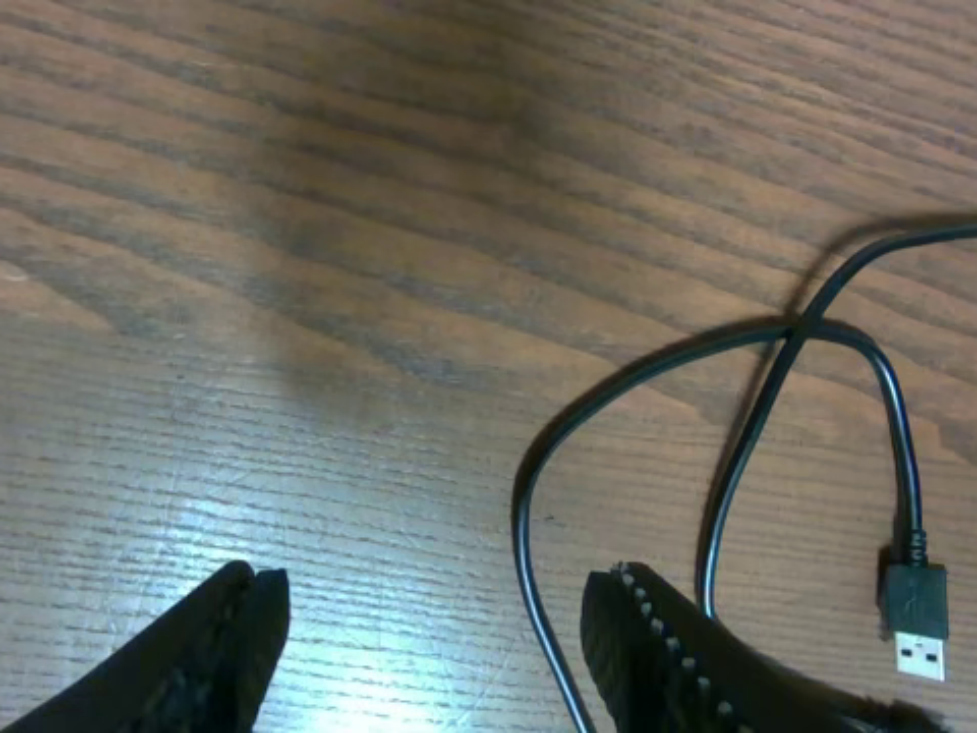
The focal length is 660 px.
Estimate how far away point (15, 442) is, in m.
0.165
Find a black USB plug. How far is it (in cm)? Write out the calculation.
Pixel: (914, 603)
Endpoints: (886, 623), (947, 623)
Span in the image = 947 - 886 = 61 px
True span: about 1.7 cm
Distance from the camera = focal length * true span / span in the image = 660 * 1.7 / 61 = 18.4 cm
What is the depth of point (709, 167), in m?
0.182
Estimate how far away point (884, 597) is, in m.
0.204
